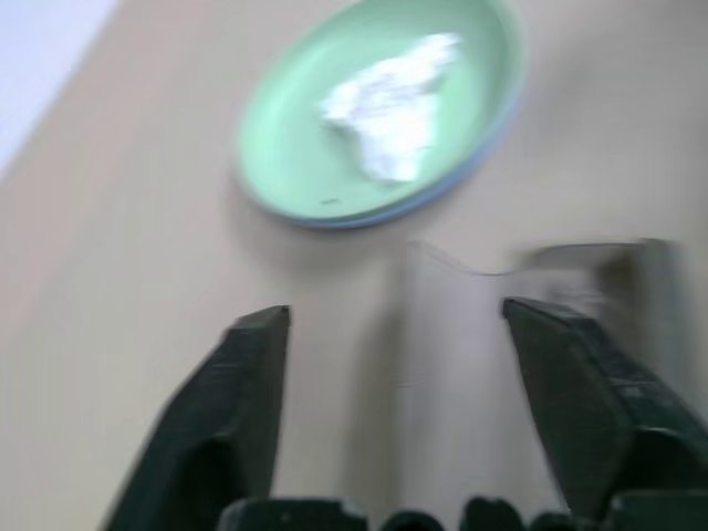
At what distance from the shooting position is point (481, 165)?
0.768 feet

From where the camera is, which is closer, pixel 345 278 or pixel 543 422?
pixel 543 422

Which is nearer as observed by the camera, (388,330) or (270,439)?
(270,439)

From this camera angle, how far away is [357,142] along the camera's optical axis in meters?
0.267

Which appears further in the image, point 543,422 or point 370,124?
point 370,124

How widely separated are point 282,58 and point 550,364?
309mm

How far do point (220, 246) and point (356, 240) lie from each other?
0.096 meters

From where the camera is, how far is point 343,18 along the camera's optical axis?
318mm

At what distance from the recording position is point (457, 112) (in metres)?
0.255

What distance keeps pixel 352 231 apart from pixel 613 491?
19.7 centimetres

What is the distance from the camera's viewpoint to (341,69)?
30.0 centimetres

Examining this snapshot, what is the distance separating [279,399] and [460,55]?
0.817 ft

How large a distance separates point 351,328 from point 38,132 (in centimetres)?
42.7

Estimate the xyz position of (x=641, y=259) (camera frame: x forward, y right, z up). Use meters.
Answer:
(0.171, 0.113, 0.003)

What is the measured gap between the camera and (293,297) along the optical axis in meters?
0.246

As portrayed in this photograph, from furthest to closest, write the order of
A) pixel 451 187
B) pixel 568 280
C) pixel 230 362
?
pixel 451 187 → pixel 568 280 → pixel 230 362

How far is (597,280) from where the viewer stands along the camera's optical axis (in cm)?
18.1

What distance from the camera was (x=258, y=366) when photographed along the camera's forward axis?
0.235 ft

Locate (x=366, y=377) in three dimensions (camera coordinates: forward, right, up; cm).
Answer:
(20.9, 0.6, -5.3)

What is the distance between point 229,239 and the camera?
0.282 metres

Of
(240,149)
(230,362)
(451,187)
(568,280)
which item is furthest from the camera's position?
(240,149)

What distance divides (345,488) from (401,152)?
0.591ft

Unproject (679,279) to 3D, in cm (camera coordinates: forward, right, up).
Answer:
(17.5, 13.2, -0.5)
